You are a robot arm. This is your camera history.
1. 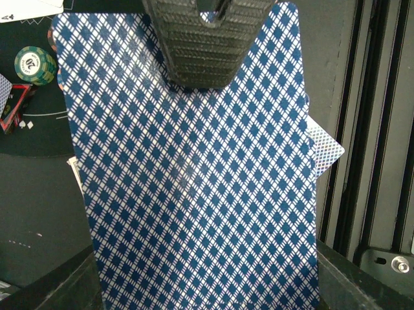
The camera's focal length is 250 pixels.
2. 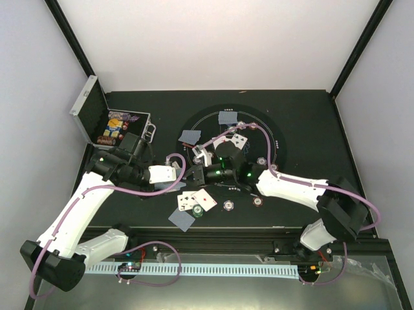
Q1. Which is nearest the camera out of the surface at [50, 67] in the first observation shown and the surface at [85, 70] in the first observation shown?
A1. The surface at [85, 70] in the first observation shown

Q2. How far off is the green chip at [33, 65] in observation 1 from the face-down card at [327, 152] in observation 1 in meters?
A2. 0.334 m

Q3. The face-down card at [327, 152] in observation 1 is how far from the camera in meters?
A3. 0.259 m

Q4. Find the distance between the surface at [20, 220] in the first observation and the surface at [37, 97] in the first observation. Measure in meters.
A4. 0.150 m

